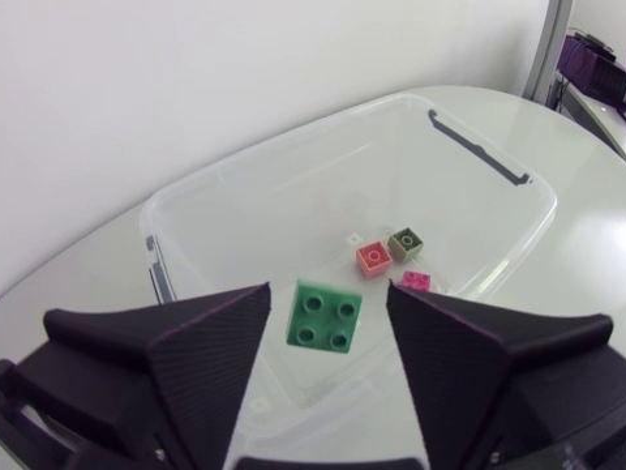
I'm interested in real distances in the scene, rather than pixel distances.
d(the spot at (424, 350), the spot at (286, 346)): 0.250 m
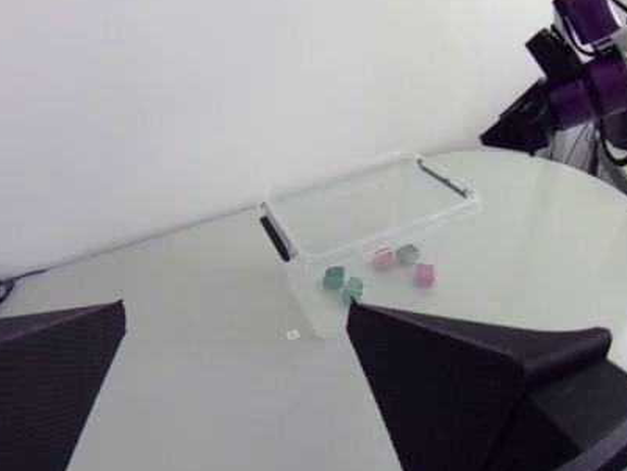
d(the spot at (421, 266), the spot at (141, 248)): 0.570 m
